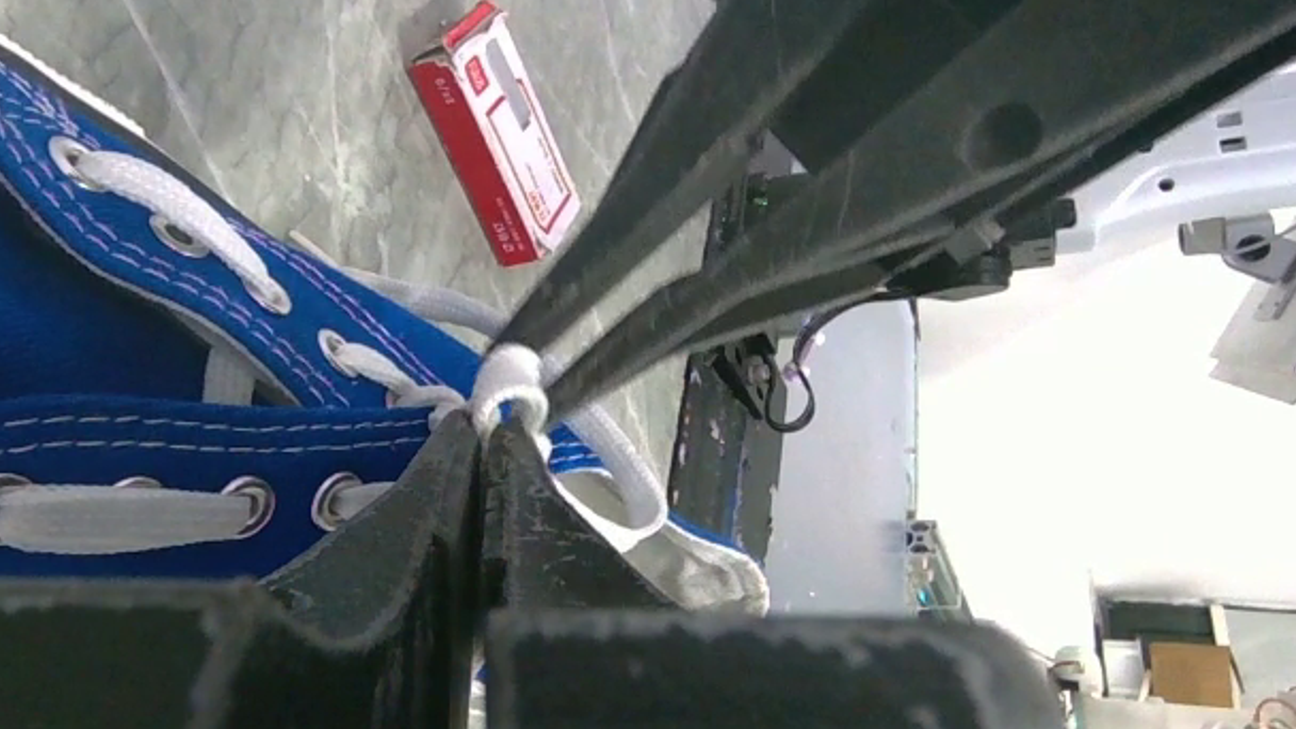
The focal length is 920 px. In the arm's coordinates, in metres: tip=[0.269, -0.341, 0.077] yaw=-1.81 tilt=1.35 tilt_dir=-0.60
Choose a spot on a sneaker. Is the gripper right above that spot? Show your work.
Sneaker: pixel (52, 320)
Where the gripper would land: (199, 457)
Gap right in the picture ≈ -0.059 m
Gap up in the picture ≈ 0.009 m
Picture right, in the arm's axes = (cos(yaw), sin(yaw)) = (cos(-1.81), sin(-1.81)) = (-0.237, -0.972)
Picture up, in the arm's axes = (-sin(yaw), cos(yaw)) = (0.972, -0.237)
Move = gap right × picture right + gap up × picture up = -0.059 × (-0.237, -0.972) + 0.009 × (0.972, -0.237) = (0.023, 0.055) m
Target = tip + move = (0.269, -0.341) + (0.023, 0.055) = (0.292, -0.286) m
Length of the move = √(0.023² + 0.055²) = 0.060 m
Lined up (within 0.02 m)? 0.060 ≥ 0.02, so no
